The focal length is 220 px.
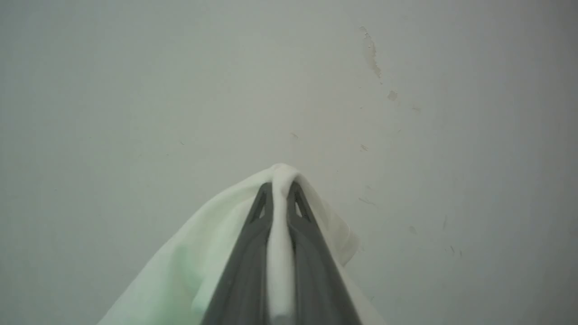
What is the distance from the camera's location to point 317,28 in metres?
0.309

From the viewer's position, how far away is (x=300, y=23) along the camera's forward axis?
0.306 metres
